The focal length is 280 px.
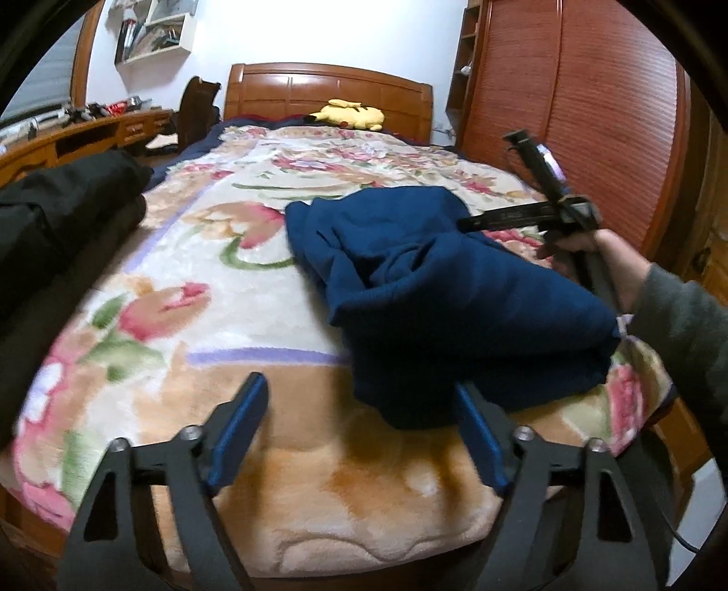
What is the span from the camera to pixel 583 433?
5.10 inches

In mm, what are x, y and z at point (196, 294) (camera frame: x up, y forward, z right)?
(9, 198, -127)

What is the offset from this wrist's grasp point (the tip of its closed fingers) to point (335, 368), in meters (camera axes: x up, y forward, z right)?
(-0.002, 0.031, -0.012)

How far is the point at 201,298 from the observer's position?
0.643 feet

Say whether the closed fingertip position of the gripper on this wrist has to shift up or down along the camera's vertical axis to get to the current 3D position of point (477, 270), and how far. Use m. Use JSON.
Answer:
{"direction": "up", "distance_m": 0.048}

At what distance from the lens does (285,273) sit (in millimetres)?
246

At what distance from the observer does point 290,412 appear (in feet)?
0.432

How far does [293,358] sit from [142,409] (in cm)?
9.5

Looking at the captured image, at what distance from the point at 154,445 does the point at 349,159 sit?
0.909m

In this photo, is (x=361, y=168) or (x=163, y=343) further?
(x=361, y=168)

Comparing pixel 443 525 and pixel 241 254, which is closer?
pixel 443 525

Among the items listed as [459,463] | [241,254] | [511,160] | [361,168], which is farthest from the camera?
[511,160]

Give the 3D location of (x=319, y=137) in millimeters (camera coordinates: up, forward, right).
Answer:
(852, 1231, -188)

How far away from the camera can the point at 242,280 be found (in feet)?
0.743

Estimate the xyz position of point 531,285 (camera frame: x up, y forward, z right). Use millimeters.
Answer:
(9, 110, 79)

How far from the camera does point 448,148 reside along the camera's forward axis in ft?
4.816

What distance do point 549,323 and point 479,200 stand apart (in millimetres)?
614

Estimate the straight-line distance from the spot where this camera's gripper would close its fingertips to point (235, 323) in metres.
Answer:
0.098

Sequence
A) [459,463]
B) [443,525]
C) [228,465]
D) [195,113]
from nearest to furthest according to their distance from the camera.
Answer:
[228,465] → [443,525] → [459,463] → [195,113]

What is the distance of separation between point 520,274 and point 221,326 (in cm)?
17.8

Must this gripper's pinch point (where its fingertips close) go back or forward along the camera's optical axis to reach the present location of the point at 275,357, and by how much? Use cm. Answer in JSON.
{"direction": "forward", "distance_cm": 2.9}

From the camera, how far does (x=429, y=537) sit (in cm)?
9.3

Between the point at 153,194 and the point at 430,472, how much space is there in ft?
1.903

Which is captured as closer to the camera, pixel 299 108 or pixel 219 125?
pixel 219 125

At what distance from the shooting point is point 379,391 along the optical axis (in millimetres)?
122

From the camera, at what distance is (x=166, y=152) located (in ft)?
3.327

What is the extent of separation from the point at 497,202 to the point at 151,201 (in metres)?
0.779
